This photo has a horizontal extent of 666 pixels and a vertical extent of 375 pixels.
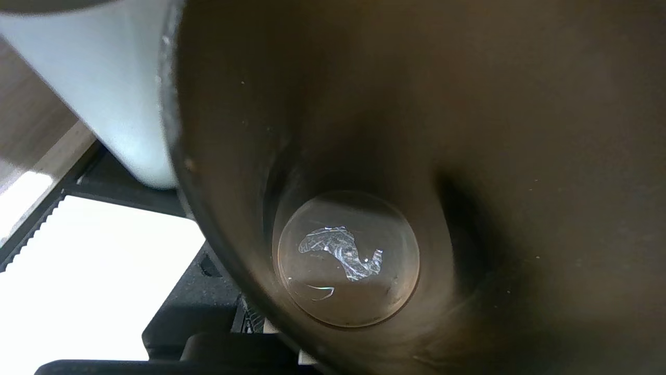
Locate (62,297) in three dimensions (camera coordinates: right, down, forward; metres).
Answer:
(-0.135, 0.051, 0.166)

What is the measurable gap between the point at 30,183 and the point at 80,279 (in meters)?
0.116

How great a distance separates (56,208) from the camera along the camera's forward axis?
0.638 feet

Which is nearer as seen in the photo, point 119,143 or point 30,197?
point 119,143

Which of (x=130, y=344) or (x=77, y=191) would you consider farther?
(x=77, y=191)

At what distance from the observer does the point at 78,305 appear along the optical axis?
16.4 cm

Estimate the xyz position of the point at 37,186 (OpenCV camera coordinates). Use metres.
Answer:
(-0.207, -0.005, 0.234)

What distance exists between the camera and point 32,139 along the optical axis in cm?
23.8

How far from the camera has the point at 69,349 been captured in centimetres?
15.3

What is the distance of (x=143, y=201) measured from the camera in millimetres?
198

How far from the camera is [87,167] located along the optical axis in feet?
0.702

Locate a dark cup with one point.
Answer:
(348, 260)

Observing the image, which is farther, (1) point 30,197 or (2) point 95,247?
(1) point 30,197

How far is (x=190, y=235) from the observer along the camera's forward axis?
0.186m

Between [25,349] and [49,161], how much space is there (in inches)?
5.87

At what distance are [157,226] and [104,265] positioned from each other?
1.24 inches

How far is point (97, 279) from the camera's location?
17.1cm

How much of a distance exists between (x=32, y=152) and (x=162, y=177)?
12.7 centimetres
